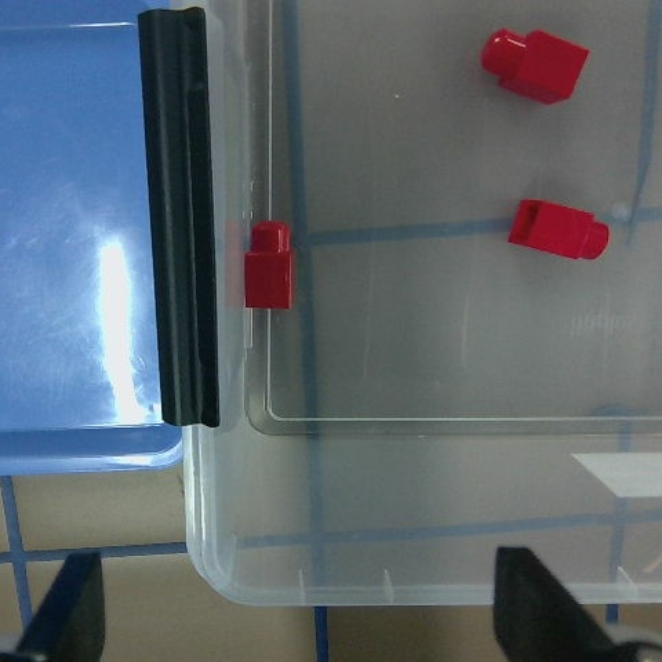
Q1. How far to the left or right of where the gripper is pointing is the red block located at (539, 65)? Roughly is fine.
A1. In the left-right direction, the red block located at (539, 65) is displaced from the claw by 7 in right.

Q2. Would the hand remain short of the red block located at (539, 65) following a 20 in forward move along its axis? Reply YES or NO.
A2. NO.

